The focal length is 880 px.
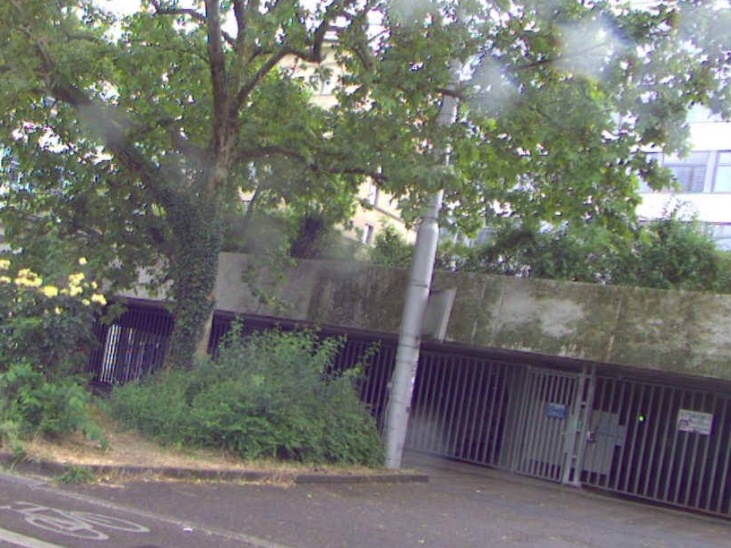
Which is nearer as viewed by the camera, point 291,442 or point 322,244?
point 291,442

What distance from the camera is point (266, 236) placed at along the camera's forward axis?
69.0 ft

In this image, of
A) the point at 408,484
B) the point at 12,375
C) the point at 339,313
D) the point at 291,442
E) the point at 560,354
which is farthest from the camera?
the point at 339,313

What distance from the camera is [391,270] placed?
21.5 m

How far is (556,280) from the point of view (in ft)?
64.7

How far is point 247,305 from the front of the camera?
906 inches

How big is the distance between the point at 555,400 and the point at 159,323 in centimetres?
1242

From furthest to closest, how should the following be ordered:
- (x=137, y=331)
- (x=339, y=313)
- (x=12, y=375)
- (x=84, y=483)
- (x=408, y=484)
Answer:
(x=137, y=331) > (x=339, y=313) > (x=408, y=484) > (x=12, y=375) > (x=84, y=483)

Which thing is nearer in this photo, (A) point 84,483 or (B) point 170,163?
(A) point 84,483

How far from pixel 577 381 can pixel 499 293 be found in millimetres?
2401

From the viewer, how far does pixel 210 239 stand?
1604cm

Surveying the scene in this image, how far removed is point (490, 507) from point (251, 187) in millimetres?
12418

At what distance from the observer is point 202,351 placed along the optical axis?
15725 mm

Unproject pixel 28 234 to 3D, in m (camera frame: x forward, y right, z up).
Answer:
(19.14, -7.58, 0.92)

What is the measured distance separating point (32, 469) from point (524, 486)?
1148 cm

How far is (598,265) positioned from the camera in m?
20.0

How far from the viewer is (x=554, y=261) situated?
66.1 ft

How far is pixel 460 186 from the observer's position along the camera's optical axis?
40.5 feet

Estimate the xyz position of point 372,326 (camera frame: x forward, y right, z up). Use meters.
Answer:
(21.14, 0.11, -1.20)

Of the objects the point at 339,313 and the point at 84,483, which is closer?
the point at 84,483

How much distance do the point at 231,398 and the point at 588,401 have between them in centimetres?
932

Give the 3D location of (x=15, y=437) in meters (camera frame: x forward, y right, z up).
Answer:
(9.38, -3.92, -1.77)

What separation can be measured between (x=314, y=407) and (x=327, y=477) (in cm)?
126
